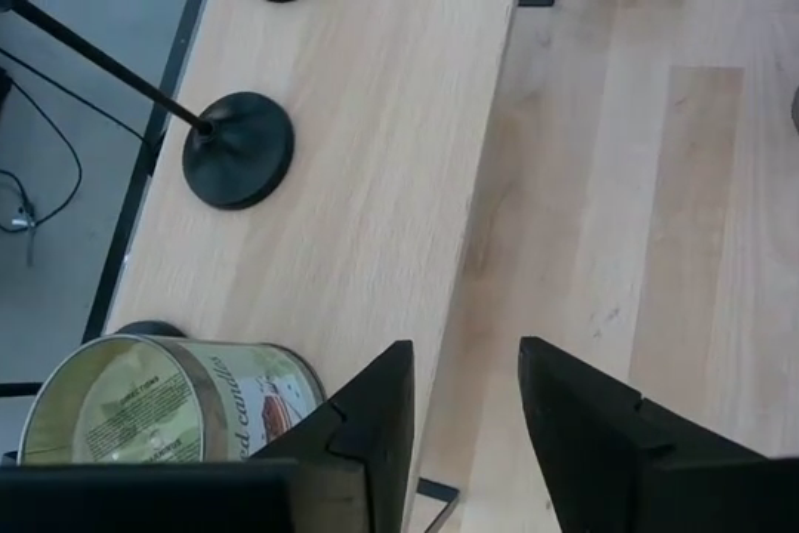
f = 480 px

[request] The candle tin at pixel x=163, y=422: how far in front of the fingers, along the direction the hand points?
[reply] 4.9 cm
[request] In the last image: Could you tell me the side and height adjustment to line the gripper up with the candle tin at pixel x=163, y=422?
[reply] 10.4 cm to the left and 5.7 cm down
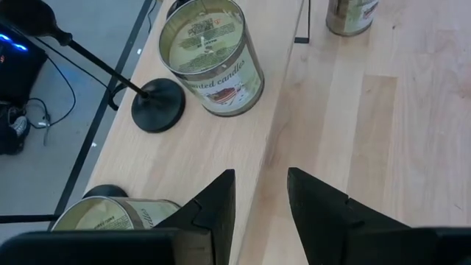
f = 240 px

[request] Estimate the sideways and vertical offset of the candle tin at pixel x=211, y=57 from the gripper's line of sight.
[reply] 3.3 cm to the left and 4.9 cm up
